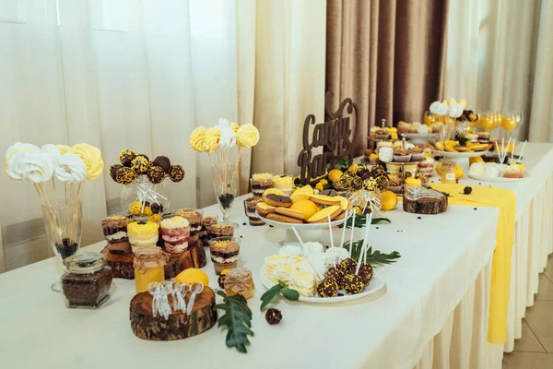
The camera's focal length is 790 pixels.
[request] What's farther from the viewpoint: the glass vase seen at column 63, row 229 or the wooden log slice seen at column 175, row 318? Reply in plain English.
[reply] Farther: the glass vase
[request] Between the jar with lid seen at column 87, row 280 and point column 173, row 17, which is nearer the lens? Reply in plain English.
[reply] That's the jar with lid seen at column 87, row 280.
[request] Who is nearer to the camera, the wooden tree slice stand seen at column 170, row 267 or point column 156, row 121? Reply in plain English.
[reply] The wooden tree slice stand seen at column 170, row 267 is the nearer one.
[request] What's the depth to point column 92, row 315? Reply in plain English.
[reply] I'd estimate 172 centimeters.
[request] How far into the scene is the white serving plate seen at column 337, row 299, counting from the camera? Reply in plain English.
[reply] I'd say 173 centimeters.
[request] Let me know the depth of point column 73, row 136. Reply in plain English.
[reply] Roughly 224 centimeters from the viewpoint.
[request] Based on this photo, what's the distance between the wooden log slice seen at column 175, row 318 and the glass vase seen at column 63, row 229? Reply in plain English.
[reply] About 42 centimeters.
